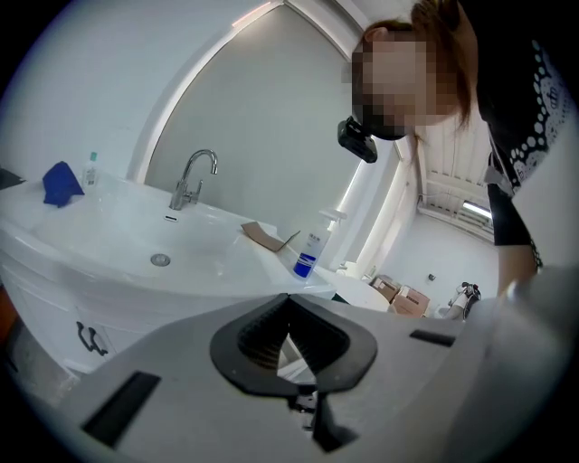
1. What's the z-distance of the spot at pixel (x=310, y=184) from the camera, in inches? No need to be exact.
43in
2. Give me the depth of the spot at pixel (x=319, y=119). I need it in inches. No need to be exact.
35in
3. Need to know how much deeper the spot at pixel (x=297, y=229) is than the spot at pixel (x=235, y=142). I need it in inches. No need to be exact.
20in
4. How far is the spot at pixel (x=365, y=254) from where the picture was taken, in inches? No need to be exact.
82in
